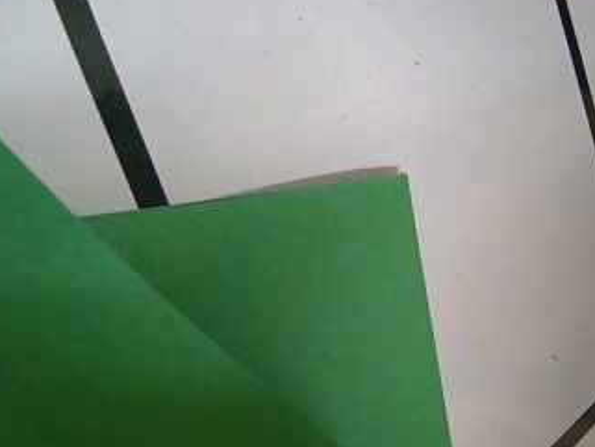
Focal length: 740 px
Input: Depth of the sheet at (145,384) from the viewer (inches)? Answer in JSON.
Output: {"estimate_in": 3.3}
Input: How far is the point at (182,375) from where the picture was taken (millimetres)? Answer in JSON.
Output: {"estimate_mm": 86}
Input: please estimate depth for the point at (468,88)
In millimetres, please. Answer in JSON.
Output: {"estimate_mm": 127}
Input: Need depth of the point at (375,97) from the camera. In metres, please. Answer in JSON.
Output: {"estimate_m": 0.114}
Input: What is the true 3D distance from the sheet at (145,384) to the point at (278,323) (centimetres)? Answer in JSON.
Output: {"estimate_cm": 2.1}
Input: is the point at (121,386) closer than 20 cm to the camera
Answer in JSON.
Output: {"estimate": true}
